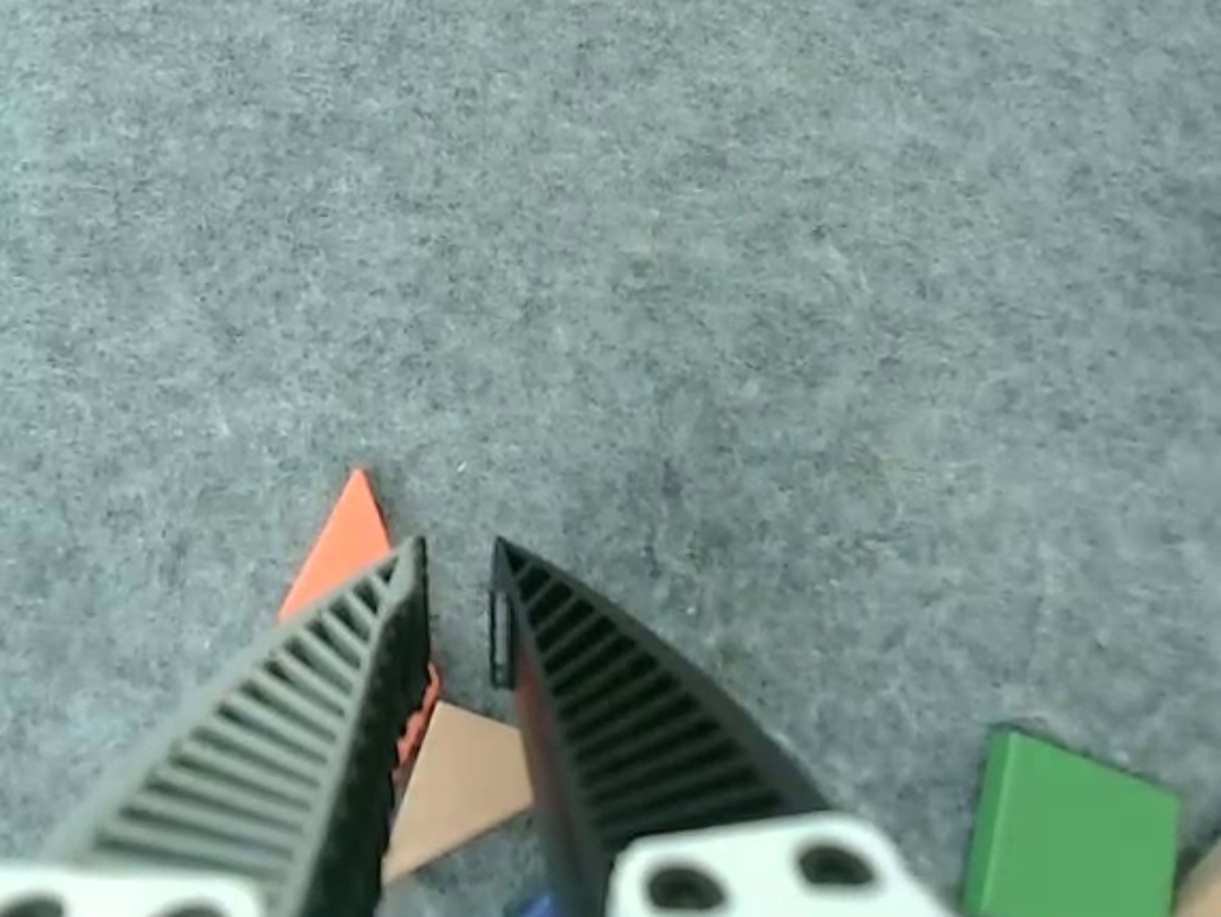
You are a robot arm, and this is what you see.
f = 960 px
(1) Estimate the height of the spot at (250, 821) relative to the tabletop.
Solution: About 4.2 inches
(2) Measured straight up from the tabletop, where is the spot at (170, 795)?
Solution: About 4.1 inches
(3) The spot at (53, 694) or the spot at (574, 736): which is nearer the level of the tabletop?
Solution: The spot at (53, 694)
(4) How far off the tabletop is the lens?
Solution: About 7.7 inches
